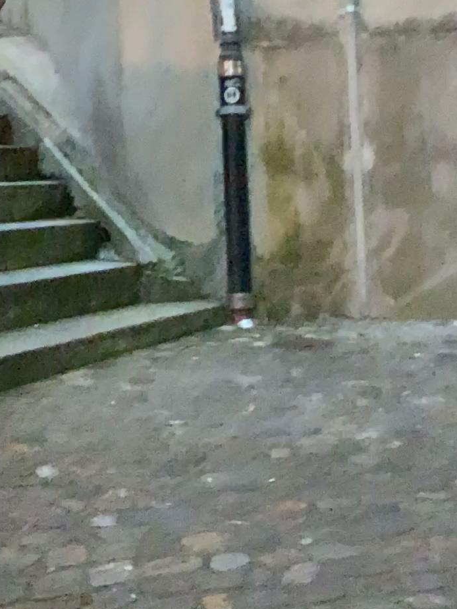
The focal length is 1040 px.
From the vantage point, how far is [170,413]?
3.24 metres

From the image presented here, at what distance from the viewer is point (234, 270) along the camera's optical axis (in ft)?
15.2

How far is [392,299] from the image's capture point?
4.61 m

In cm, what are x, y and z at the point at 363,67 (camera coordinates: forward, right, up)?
(460, 61, 107)

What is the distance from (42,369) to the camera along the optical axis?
365 centimetres

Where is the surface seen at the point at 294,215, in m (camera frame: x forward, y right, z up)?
(4.64, 0.30, 0.40)

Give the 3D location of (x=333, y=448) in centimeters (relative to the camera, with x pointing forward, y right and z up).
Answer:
(287, 29, -39)

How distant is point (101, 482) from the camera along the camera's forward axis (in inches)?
106

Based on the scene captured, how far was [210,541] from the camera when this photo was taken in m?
2.30

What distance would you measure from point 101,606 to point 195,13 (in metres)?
3.23

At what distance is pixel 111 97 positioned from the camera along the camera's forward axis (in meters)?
4.85

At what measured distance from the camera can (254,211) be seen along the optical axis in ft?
15.2

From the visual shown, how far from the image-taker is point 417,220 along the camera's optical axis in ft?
15.1
